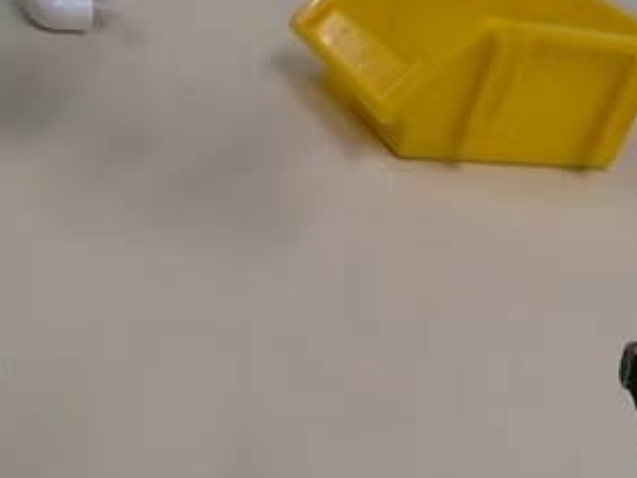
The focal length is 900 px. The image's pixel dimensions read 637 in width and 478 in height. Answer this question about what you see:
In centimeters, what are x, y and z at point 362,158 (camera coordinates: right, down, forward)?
(2.1, -3.9, 44.1)

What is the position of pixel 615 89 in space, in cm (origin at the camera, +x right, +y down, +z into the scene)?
(15.3, -7.7, 47.8)

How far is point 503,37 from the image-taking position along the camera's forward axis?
421 mm

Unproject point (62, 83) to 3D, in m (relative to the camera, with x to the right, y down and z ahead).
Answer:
(-0.123, -0.075, 0.425)

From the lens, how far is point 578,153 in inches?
19.62

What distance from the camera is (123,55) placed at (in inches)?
18.83

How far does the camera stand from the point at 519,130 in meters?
0.468

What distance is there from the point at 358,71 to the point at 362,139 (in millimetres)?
34

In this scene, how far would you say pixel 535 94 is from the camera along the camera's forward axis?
45.7 cm

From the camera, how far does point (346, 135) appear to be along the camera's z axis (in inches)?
18.18

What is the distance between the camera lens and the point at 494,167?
476 mm

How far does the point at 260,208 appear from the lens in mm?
371

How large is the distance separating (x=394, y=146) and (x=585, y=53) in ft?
0.341

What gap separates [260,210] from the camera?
1.210 feet
